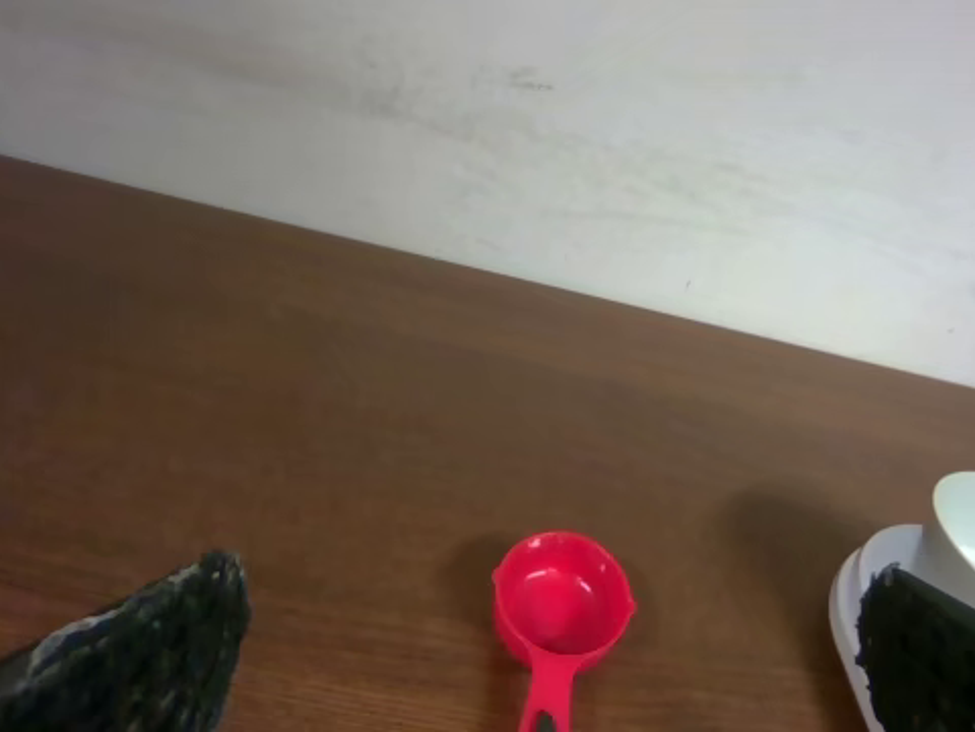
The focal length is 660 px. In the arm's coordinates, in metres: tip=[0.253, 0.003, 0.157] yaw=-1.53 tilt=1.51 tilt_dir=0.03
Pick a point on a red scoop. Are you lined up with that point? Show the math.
Red scoop: at (567, 606)
Spot straight below the gripper: below the picture
Offset right in the picture ~ 0.037 m
Offset up in the picture ~ 0.139 m
Picture right, in the arm's axes = (cos(yaw), sin(yaw)) = (cos(-1.53), sin(-1.53)) = (0.041, -0.999)
Picture up, in the arm's axes = (-sin(yaw), cos(yaw)) = (0.999, 0.041)
Move = offset right * picture right + offset up * picture up = 0.037 * (0.041, -0.999) + 0.139 * (0.999, 0.041) = (0.140, -0.031) m
Goal = tip + move = (0.253, 0.003) + (0.140, -0.031) = (0.393, -0.028) m
Length of the move = sqrt(0.140**2 + (-0.031)**2) = 0.143 m
Lined up (within 0.02 m)? 0.143 >= 0.02, so no
